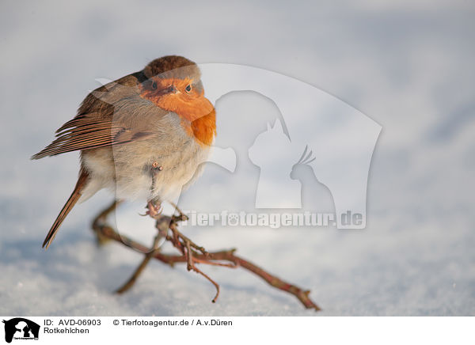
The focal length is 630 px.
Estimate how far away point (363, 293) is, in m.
0.45
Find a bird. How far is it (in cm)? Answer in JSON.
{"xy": [138, 136], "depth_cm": 35.5}
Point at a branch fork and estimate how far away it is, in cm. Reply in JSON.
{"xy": [188, 253], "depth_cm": 35.4}
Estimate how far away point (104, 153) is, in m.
0.36
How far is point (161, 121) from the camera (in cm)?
35.7
